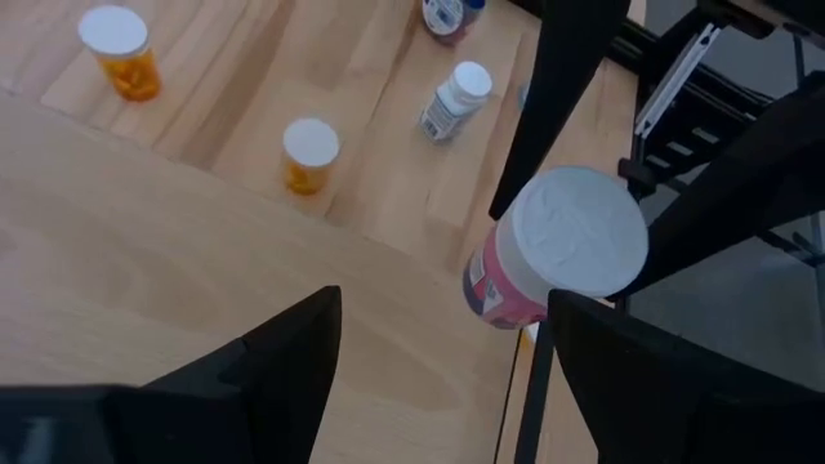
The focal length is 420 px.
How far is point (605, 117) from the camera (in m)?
0.574
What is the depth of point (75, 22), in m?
0.377
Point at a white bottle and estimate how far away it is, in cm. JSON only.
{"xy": [462, 94], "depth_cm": 39.8}
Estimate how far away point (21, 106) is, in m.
0.209
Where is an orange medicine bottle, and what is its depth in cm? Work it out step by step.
Pixel: (112, 30)
Edges: (102, 66), (147, 35)
Size in pixels = sqrt((147 - 102)^2 + (66 - 35)^2) = 55 px
Physical size ≈ 4.4 cm
Depth = focal length * physical size / size in pixels = 420 * 4.4 / 55 = 33.6 cm
